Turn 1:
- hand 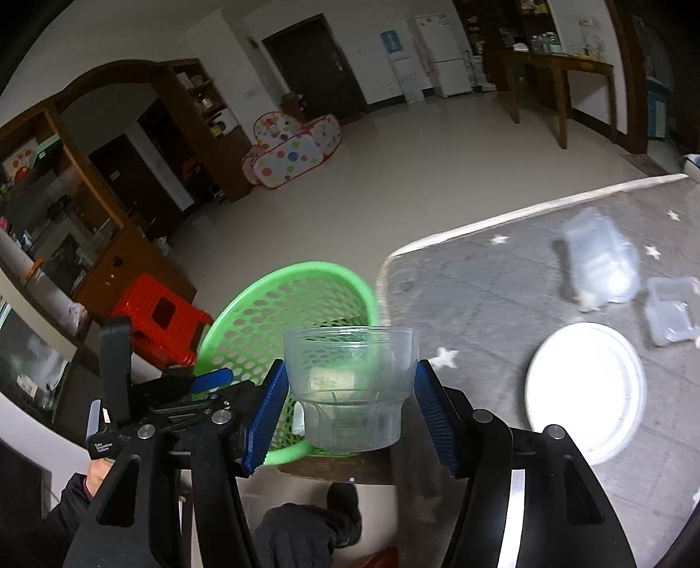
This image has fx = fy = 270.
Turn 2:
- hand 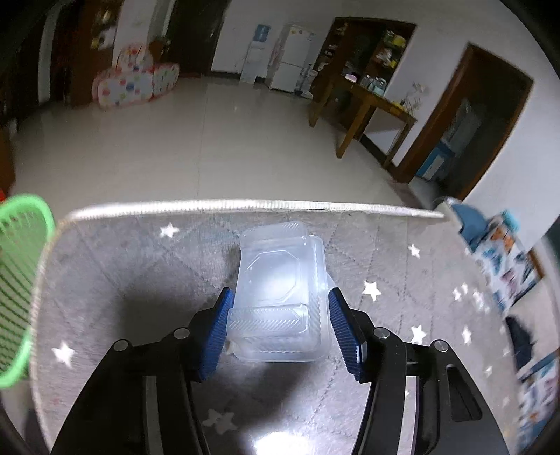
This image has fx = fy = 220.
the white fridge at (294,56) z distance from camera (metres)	2.9
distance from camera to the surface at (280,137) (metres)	1.9
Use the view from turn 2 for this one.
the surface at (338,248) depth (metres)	0.2
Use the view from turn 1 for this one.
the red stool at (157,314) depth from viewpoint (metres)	1.2
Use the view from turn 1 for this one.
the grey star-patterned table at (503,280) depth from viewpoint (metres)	0.2
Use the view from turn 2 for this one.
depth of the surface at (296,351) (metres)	0.1
